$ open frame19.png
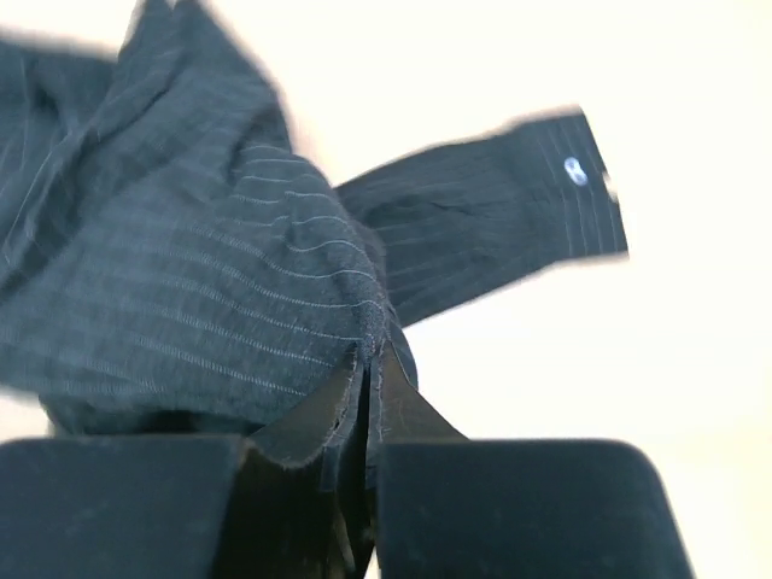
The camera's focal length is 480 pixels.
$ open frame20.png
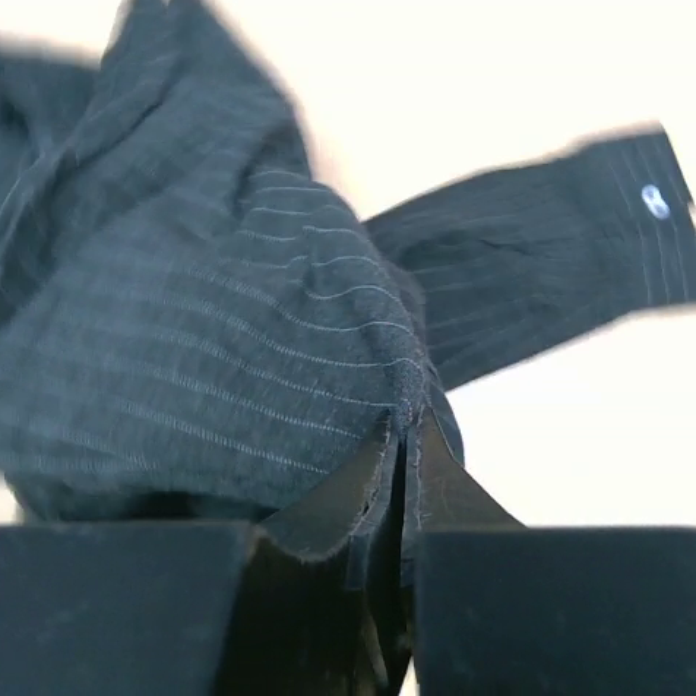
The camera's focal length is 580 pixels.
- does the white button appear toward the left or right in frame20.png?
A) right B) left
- A
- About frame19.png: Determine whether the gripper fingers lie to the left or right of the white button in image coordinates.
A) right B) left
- B
